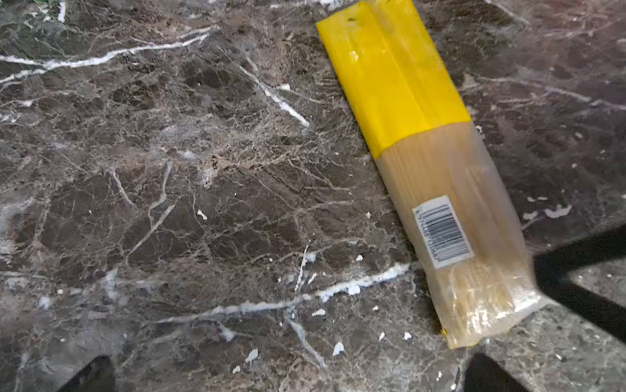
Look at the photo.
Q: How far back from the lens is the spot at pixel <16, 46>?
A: approx. 11.9 inches
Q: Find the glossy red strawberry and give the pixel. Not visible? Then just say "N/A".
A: N/A
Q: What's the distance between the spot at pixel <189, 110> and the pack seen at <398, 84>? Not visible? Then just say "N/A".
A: approx. 6.8 inches
